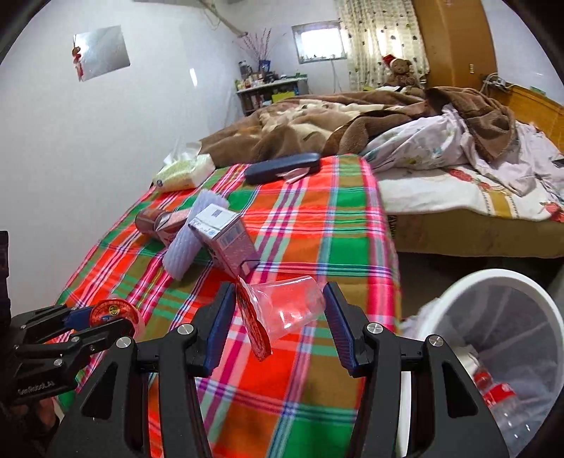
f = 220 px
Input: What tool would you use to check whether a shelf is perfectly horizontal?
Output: A spirit level
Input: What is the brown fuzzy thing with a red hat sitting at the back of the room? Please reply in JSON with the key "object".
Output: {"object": "teddy bear"}
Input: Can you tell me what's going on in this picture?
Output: Black robotic grippers reach over a table with a colourful plaid cover and assorted small items on it, in a bedroom with an unmade bed and a white bin.
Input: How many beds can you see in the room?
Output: There is one bed.
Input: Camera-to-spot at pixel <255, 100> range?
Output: Approx. 211.0 cm
